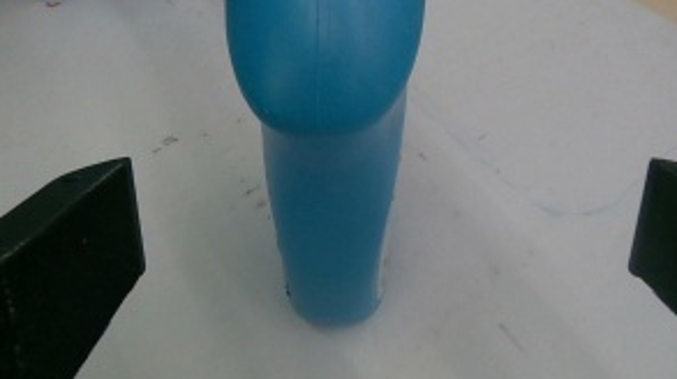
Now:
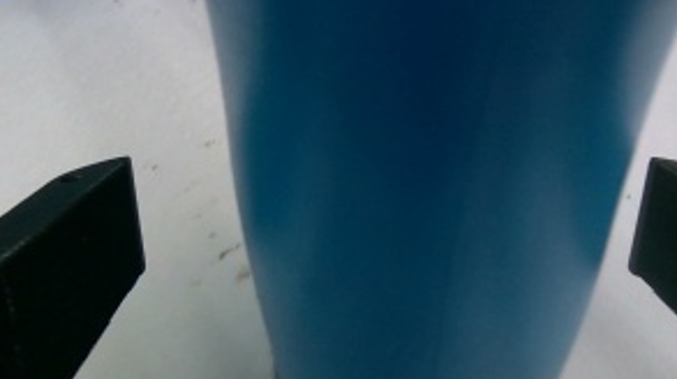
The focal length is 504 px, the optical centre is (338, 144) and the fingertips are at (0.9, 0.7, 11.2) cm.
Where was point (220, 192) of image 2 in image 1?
[248, 153]
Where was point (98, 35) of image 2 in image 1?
[159, 31]
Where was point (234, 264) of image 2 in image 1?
[256, 197]
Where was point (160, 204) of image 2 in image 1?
[208, 160]
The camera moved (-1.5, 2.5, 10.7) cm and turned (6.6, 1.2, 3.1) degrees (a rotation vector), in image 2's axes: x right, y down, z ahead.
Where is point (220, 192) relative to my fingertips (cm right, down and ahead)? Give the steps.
In image 1: (248, 153)
Lens distortion: small
Corrected for the turn = (248, 153) rotated by (-6.6, -1.2, -3.1) degrees = (238, 217)
Parallax in y = 217 - 192 = 25 px
Pixels from centre = 217 - 144 = 73 px
Depth = (focal length × move down - pixels from centre × move ahead) / parallax = (504 × 2.5 - 73 × 10.7) / 25 = (1260 - 781.1) / 25 = 478.9 / 25 = 19.2 cm
Right of the camera = (x - centre x) × depth / focal length = (220 - 338) × 19.2 / 504 = -4.5 cm
Down from the camera = (y - centre y) × depth / focal length = (192 - 144) × 19.2 / 504 = 1.8 cm
Offset = (right, down, depth) - fingertips = (-4.5, 1.8, 19.2) - (0.9, 0.7, 11.2) = (-5.4, 1.1, 8.0) cm
Between the fingers? no
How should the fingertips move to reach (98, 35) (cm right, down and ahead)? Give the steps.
In image 1: (159, 31)
Lens distortion: small
Corrected for the turn = (159, 31) rotated by (-6.6, -1.2, -3.1) degrees = (146, 100)
Parallax in y = 100 - 35 = 65 px
Pixels from centre = 100 - 144 = -44 px
Depth = (focal length × move down - pixels from centre × move ahead) / parallax = (504 × 2.5 - (-44) × 10.7) / 65 = (1260 - (-470.8)) / 65 = 1730.8 / 65 = 26.6 cm
Right of the camera = (x - centre x) × depth / focal length = (98 - 338) × 26.6 / 504 = -12.7 cm
Down from the camera = (y - centre y) × depth / focal length = (35 - 144) × 26.6 / 504 = -5.8 cm
Offset = (right, down, depth) - fingertips = (-12.7, -5.8, 26.6) - (0.9, 0.7, 11.2) = (-13.6, -6.5, 15.4) cm
Between the fingers? no
